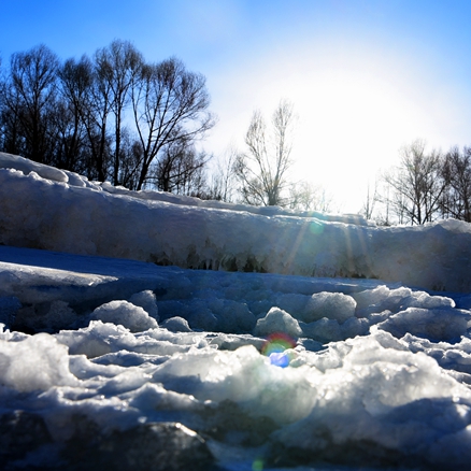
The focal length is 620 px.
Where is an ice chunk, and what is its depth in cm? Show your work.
Pixel: (124, 315)
Edge pixels: (94, 310), (156, 323)
Size in the image = √((156 − 94)² + (323 − 310)²) = 63 px
Real size ≈ 16.0 cm
Depth = focal length × real size ÷ size in the image = 620 × 16.0 ÷ 63 = 157.5 cm
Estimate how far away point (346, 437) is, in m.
0.839
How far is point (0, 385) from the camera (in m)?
0.914
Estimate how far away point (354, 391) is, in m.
0.898
